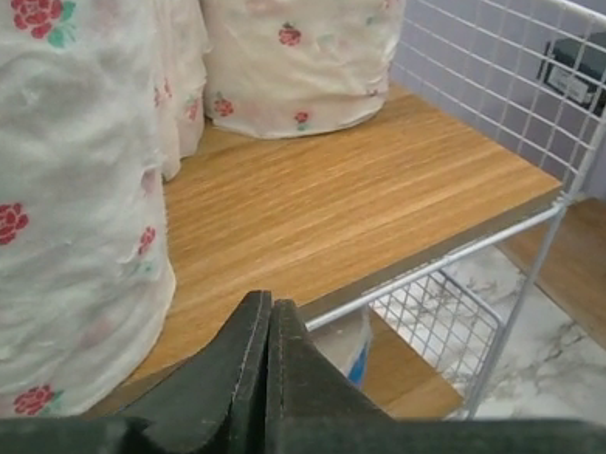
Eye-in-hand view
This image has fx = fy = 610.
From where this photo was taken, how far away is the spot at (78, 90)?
The depth of the spot at (78, 90) is 12.1 centimetres.
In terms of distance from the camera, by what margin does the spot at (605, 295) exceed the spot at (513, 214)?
The depth of the spot at (605, 295) exceeds that of the spot at (513, 214) by 54.8 centimetres.
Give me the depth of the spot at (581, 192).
In camera coordinates, the spot at (581, 192) has a depth of 99.0 centimetres.
